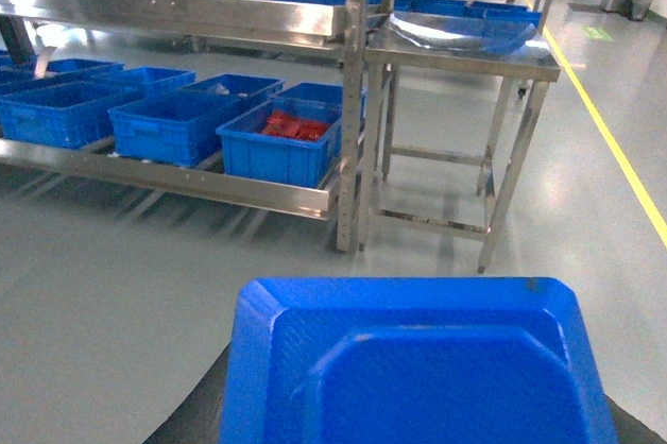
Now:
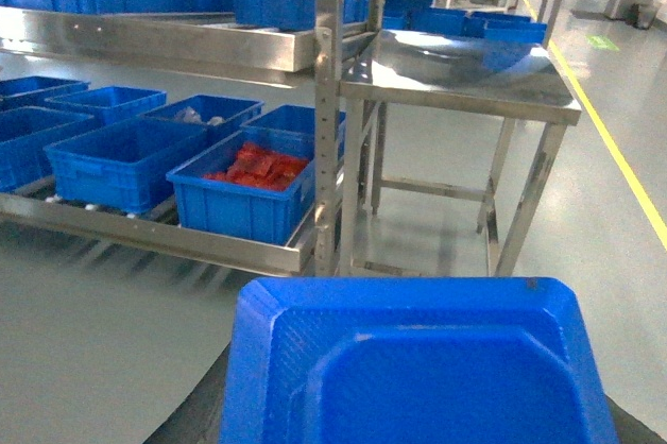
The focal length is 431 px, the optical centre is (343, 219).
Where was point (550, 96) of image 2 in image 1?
[537, 60]
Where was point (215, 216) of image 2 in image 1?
[255, 165]
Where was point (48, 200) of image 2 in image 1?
[109, 156]
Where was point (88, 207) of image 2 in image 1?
[145, 161]
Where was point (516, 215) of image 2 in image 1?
[508, 167]
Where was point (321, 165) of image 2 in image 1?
[347, 120]
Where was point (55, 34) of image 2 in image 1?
[134, 8]
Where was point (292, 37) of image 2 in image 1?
[331, 8]
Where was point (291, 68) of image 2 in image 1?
[329, 33]
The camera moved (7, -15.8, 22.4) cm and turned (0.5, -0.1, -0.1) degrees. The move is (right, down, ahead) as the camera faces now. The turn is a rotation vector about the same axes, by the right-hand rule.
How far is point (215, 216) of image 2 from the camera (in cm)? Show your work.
Match in image 1: (255, 165)
Lens distortion: small
Corrected for the turn = (255, 165) rotated by (-0.5, 0.1, 0.1) degrees = (256, 169)
Parallax in y = 169 − 216 = -47 px
Pixels from centre = 169 − 219 = -50 px
Depth = (focal length × move down − pixels from centre × move ahead) ÷ parallax = (431 × (-15.8) − (-50) × 22.4) ÷ (-47) = (-6809.8 − (-1120)) ÷ (-47) = -5689.8 ÷ (-47) = 121.1 cm
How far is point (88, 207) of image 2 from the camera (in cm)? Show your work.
Match in image 1: (145, 161)
Lens distortion: small
Corrected for the turn = (145, 161) rotated by (-0.5, 0.1, 0.1) degrees = (146, 165)
Parallax in x = 146 − 88 = 58 px
Pixels from centre = 146 − 343 = -197 px
Depth = (focal length × move right − pixels from centre × move ahead) ÷ parallax = (431 × 7 − (-197) × 22.4) ÷ 58 = (3017 − (-4412.8)) ÷ 58 = 7429.8 ÷ 58 = 128.1 cm
